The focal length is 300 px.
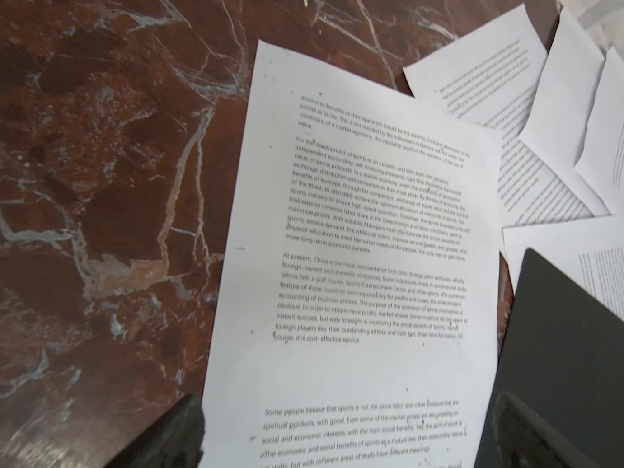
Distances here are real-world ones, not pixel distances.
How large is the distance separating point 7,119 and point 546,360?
14.90 inches

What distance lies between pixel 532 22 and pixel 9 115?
0.444m

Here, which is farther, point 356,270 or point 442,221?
point 442,221

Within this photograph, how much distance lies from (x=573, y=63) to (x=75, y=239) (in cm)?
48.1

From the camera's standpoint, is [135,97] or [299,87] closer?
[135,97]

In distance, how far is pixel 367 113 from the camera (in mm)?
221

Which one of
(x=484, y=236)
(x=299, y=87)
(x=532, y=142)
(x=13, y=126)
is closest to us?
(x=13, y=126)

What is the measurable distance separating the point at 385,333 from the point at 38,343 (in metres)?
0.176

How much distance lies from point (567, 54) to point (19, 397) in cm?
51.8

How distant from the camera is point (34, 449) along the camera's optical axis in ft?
0.466

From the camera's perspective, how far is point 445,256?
221mm

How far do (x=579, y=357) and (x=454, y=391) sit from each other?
5.77 inches

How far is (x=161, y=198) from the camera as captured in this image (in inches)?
6.80

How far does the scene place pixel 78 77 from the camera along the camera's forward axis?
0.172 metres

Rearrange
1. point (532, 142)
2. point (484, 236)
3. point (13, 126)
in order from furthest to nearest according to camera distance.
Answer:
1. point (532, 142)
2. point (484, 236)
3. point (13, 126)

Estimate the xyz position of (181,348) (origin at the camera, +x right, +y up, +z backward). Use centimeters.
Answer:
(-6.5, -5.5, -16.4)

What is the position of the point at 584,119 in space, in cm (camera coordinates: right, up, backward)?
(30.6, 12.1, -30.8)

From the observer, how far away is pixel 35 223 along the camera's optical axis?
0.156 meters

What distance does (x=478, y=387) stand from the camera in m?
0.211

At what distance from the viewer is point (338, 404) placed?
0.181 m

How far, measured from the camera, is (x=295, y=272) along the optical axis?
0.186 metres

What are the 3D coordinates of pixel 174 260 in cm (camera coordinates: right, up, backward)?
(-7.1, -1.3, -16.9)
